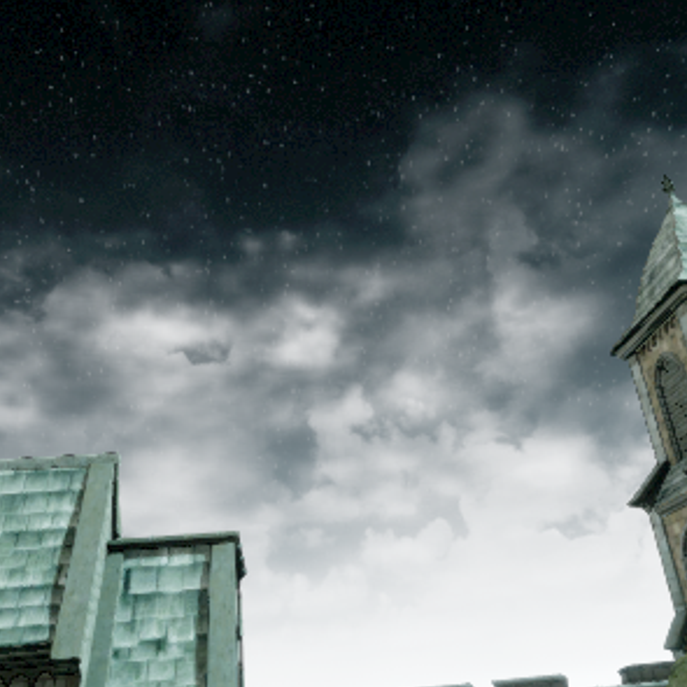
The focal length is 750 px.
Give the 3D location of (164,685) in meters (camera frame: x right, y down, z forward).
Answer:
(-4.36, 8.33, 18.45)

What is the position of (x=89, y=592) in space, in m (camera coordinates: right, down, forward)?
(-6.20, 6.09, 18.50)

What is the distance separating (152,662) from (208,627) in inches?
60.8

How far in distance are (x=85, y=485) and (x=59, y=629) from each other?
4.42 meters

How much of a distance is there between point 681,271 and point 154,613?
66.5ft

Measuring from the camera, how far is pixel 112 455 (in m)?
21.9

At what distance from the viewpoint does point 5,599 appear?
18499mm

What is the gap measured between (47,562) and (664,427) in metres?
21.0

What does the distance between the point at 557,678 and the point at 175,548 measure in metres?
13.5

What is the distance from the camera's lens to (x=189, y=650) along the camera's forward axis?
1918 cm

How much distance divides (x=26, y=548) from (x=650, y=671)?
17912 mm

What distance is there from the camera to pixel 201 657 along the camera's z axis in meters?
19.0

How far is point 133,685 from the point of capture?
60.5ft

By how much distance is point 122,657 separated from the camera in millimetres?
18972

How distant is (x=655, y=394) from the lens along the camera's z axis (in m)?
27.7

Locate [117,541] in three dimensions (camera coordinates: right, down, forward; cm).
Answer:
(-630, 552, 2108)

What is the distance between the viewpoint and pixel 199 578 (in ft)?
67.9

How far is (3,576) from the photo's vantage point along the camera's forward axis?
19008mm
